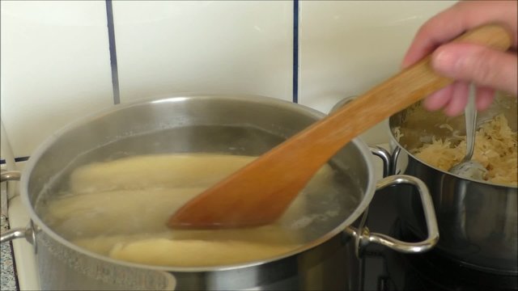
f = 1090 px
1. Depth to the pot handle at (393, 242), please.
Maybe 28.5 inches.
2. What distance separates the wooden spatula from the camera?
Roughly 29.9 inches from the viewpoint.
3. Compute the depth of point (260, 233) in camera coordinates.
It's roughly 30.2 inches from the lens.
4. distance camera point (133, 212)
Roughly 31.2 inches.
5. Estimate the distance from the camera to point (229, 8).
Approximately 34.0 inches.
